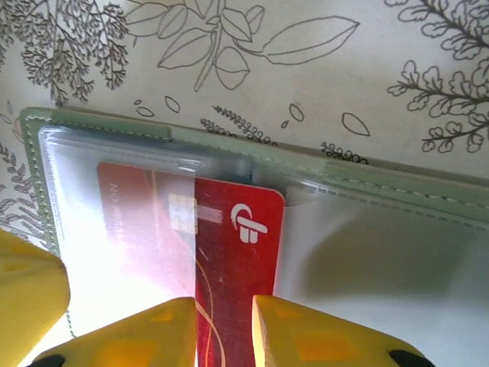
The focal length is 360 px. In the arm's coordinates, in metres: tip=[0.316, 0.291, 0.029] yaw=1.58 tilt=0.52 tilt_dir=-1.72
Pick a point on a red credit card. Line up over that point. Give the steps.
Red credit card: at (190, 236)
Going straight down, the gripper lands at: (234, 301)
Offset right in the image ~ -0.013 m
Offset up in the image ~ 0.018 m
Image right, in the arm's axes = (cos(yaw), sin(yaw)) = (cos(1.58), sin(1.58)) = (-0.009, 1.000)
Image up, in the arm's axes = (-sin(yaw), cos(yaw)) = (-1.000, -0.009)
Move = offset right * image right + offset up * image up = -0.013 * (-0.009, 1.000) + 0.018 * (-1.000, -0.009) = (-0.018, -0.013) m
Goal = tip + move = (0.316, 0.291) + (-0.018, -0.013) = (0.298, 0.278) m
Length of the move = sqrt((-0.018)**2 + (-0.013)**2) = 0.022 m
Lined up already (within 0.02 m)? 0.022 >= 0.02, so no
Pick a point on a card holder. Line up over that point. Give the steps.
Card holder: at (404, 255)
Going straight down, the gripper lands at: (234, 301)
Offset right in the image ~ 0.038 m
Offset up in the image ~ 0.023 m
Image right, in the arm's axes = (cos(yaw), sin(yaw)) = (cos(1.58), sin(1.58)) = (-0.009, 1.000)
Image up, in the arm's axes = (-sin(yaw), cos(yaw)) = (-1.000, -0.009)
Move = offset right * image right + offset up * image up = 0.038 * (-0.009, 1.000) + 0.023 * (-1.000, -0.009) = (-0.023, 0.038) m
Goal = tip + move = (0.316, 0.291) + (-0.023, 0.038) = (0.293, 0.329) m
Length of the move = sqrt((-0.023)**2 + 0.038**2) = 0.044 m
Lined up already (within 0.02 m)? 0.044 >= 0.02, so no
